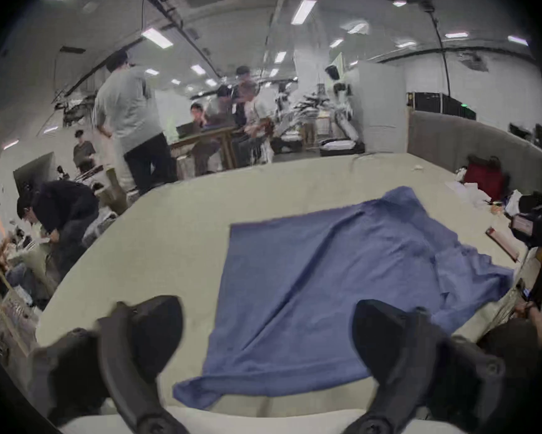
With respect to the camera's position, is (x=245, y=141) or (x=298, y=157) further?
(x=298, y=157)

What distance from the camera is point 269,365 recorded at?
18.1 centimetres

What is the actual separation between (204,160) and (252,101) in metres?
1.02

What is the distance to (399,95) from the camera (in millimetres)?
2196

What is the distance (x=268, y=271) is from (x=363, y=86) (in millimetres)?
3461

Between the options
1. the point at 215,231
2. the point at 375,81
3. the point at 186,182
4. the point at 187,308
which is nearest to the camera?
the point at 187,308

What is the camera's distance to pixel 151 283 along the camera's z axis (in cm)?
33.9

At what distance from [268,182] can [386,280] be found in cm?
64.1

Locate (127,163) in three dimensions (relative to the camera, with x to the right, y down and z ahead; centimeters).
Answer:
(-117.3, -44.4, 109.8)

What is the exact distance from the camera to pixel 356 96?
101.77 inches

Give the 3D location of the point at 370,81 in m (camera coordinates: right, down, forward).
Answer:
(1.761, -2.364, 2.183)

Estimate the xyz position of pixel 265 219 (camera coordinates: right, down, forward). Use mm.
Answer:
(-16, 7, 523)

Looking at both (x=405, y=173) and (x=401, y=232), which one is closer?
(x=401, y=232)

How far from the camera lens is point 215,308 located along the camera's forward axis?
0.28 meters

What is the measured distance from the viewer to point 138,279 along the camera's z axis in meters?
0.35

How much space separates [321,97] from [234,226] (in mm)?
2378

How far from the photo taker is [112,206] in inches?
55.84

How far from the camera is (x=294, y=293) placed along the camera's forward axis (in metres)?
0.29

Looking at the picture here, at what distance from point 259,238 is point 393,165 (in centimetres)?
93.0

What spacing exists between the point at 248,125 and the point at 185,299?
239.8cm

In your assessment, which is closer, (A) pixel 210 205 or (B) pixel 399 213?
(B) pixel 399 213

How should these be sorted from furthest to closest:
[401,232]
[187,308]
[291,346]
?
[401,232]
[187,308]
[291,346]

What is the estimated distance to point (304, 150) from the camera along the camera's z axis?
362.0 cm
